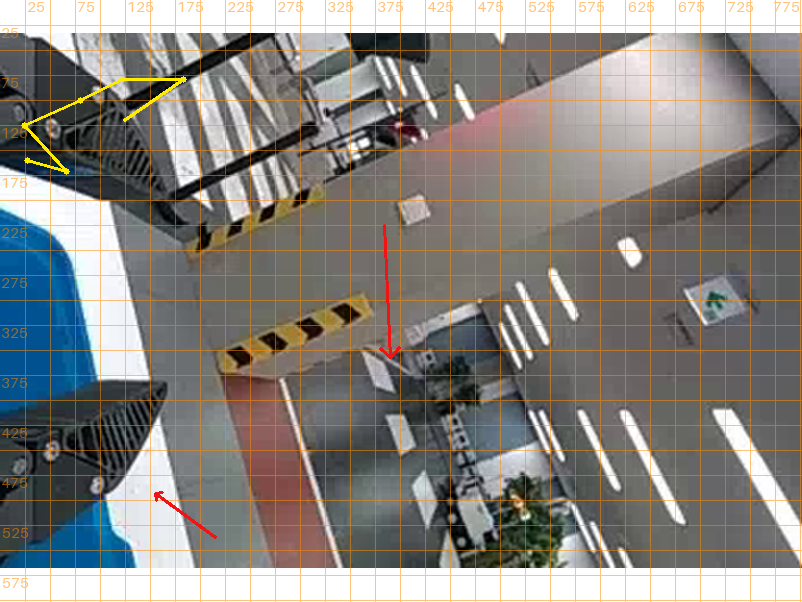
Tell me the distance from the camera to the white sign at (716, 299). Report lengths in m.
2.79
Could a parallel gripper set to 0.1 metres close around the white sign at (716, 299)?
no
